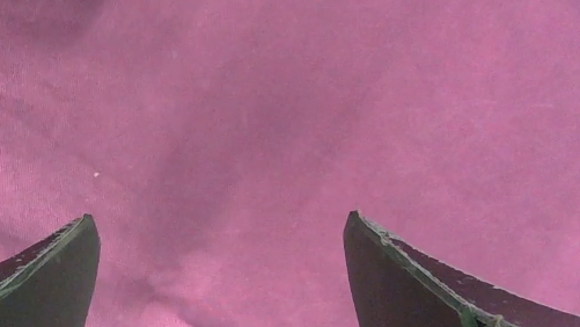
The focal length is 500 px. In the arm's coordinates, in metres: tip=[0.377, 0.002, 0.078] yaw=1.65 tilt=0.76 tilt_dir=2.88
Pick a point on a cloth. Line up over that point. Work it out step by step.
Cloth: at (243, 64)
Where the gripper would land: (173, 183)
Offset right in the picture: about 0.030 m
Offset up in the picture: about 0.050 m
Picture right, in the arm's axes = (cos(yaw), sin(yaw)) = (cos(1.65), sin(1.65)) = (-0.079, 0.997)
Picture up, in the arm's axes = (-sin(yaw), cos(yaw)) = (-0.997, -0.079)
Move = offset right * picture right + offset up * picture up = 0.030 * (-0.079, 0.997) + 0.050 * (-0.997, -0.079) = (-0.052, 0.026) m
Goal = tip + move = (0.377, 0.002) + (-0.052, 0.026) = (0.325, 0.028) m
Distance to move = sqrt((-0.052)^2 + 0.026^2) = 0.058 m
Lined up before the move (within 0.02 m)? 0.058 >= 0.02, so no
